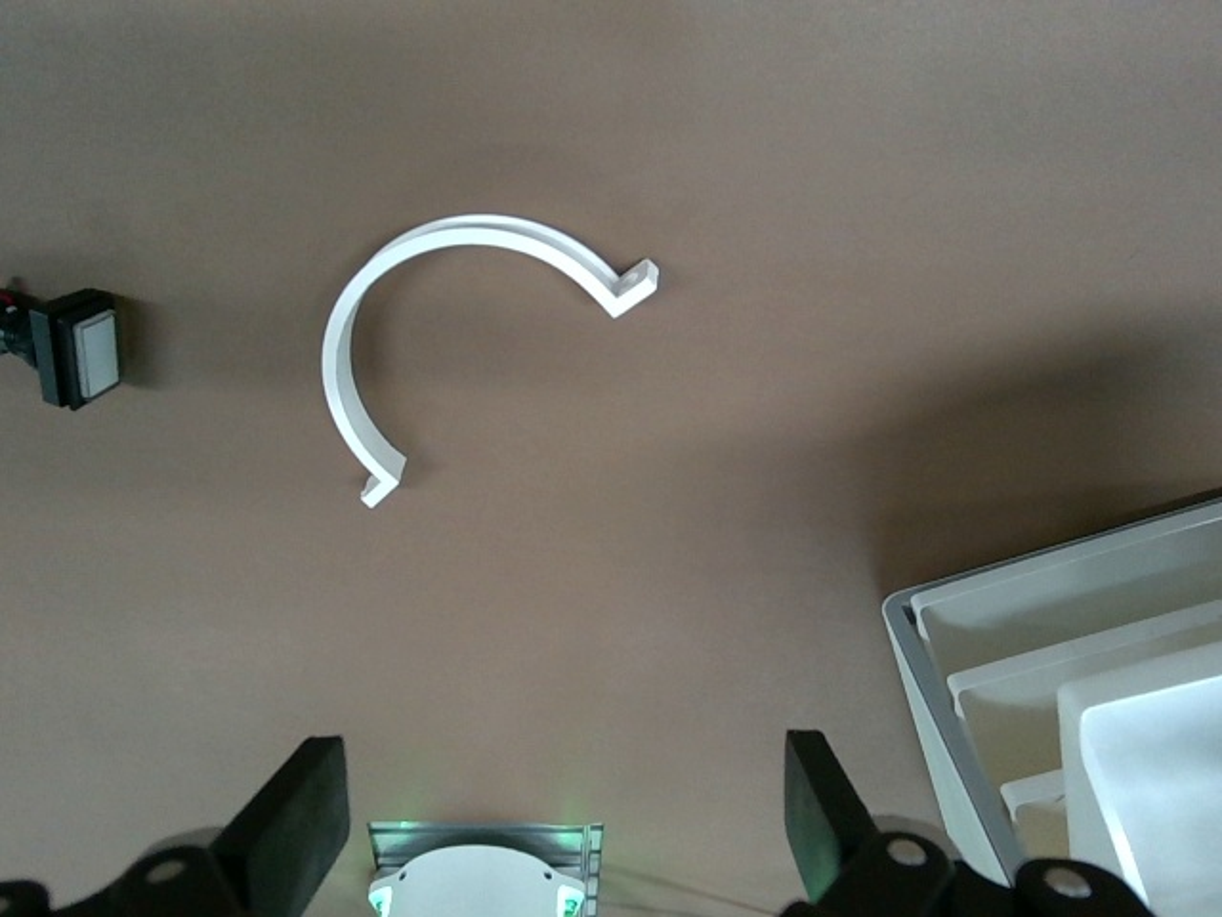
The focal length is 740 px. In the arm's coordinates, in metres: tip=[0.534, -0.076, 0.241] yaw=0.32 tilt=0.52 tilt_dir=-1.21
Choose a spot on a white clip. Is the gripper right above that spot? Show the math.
White clip: at (527, 237)
Going straight down, the gripper lands at: (580, 314)
Gap right in the image ≈ -0.022 m
Gap up in the image ≈ 0.043 m
Image right, in the arm's axes = (cos(yaw), sin(yaw)) = (cos(0.32), sin(0.32)) = (0.949, 0.315)
Image up, in the arm's axes = (-sin(yaw), cos(yaw)) = (-0.315, 0.949)
Move = gap right × image right + gap up × image up = -0.022 × (0.949, 0.315) + 0.043 × (-0.315, 0.949) = (-0.034, 0.034) m
Target = tip + move = (0.534, -0.076) + (-0.034, 0.034) = (0.500, -0.042) m
Length of the move = √((-0.034)² + 0.034²) = 0.048 m
Lined up (within 0.02 m)? 0.048 ≥ 0.02, so no
